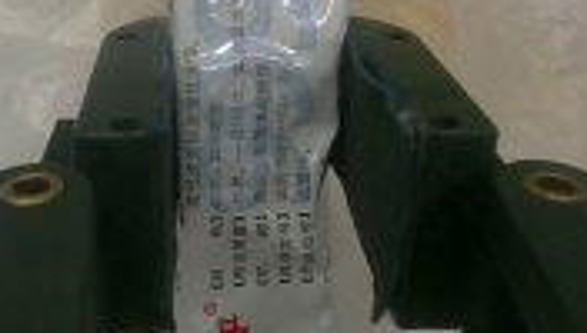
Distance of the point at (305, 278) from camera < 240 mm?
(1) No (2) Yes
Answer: 2
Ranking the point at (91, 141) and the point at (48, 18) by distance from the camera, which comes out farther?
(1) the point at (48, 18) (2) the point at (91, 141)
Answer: 1
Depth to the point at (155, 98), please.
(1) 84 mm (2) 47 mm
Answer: 1
